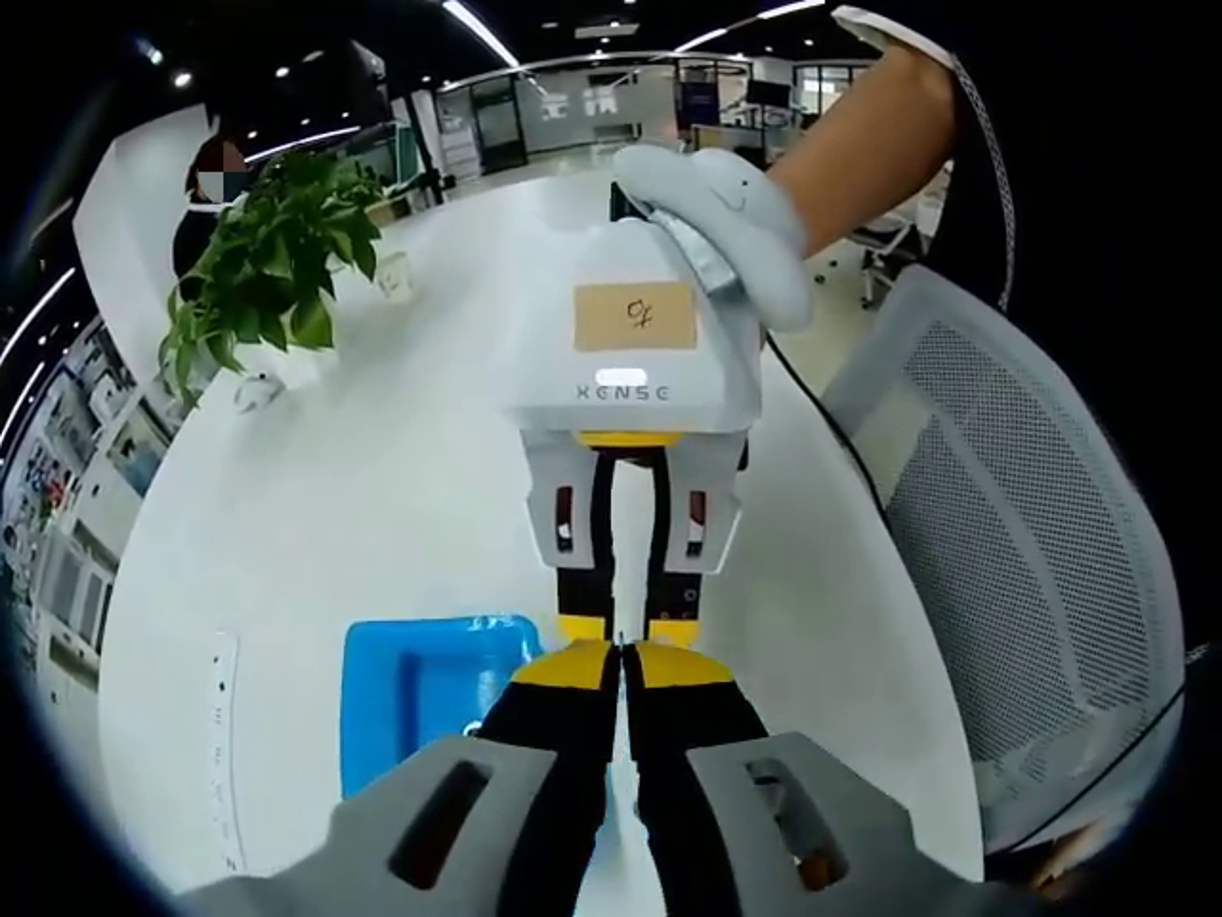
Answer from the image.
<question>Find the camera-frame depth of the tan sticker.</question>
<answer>0.079 metres</answer>
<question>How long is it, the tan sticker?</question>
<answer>0.025 metres</answer>
